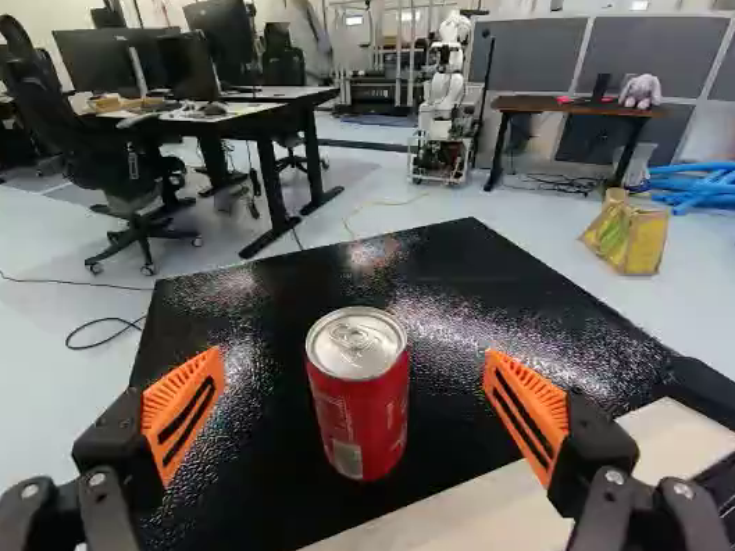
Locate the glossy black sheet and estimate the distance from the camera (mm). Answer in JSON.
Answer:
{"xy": [271, 497], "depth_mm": 205}

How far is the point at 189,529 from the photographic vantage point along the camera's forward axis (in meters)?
0.19

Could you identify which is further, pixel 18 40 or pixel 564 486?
pixel 18 40

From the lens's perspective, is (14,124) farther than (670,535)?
Yes

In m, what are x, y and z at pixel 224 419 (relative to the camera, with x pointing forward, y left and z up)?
(0.251, 0.112, -0.113)

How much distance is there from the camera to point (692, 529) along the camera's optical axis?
0.09m

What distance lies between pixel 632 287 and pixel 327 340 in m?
2.06

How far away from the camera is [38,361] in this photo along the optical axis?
4.318 ft

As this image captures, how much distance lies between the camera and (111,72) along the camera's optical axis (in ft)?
6.88

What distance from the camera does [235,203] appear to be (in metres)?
2.77

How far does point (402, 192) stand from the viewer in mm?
2875

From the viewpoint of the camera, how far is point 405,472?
218 millimetres

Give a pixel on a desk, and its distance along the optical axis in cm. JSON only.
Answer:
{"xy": [236, 115], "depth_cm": 165.5}

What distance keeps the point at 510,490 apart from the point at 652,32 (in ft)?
11.42

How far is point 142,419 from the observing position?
0.390ft

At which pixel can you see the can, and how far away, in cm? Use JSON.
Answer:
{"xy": [363, 419], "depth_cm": 17.3}

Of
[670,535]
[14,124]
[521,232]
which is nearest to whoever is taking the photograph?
[670,535]

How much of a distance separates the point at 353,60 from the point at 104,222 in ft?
16.72

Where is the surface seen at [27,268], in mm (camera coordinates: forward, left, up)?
(1928, 2100, 44)

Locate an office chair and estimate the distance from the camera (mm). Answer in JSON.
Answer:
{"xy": [125, 175], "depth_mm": 1603}

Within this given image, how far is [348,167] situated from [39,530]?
362.1 cm
